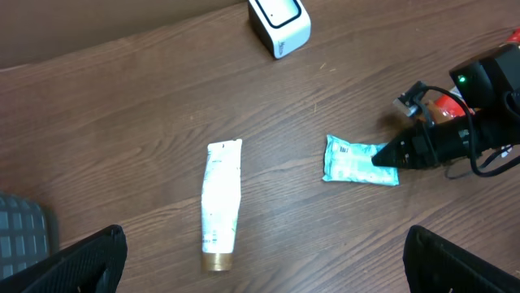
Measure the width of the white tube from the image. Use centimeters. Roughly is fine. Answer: About 6 cm across.
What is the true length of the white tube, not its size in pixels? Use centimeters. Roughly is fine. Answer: It measures roughly 22 cm.
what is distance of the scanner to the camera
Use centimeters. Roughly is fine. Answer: It's roughly 50 cm from the lens.
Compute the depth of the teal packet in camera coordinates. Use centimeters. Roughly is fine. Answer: Maybe 48 cm.
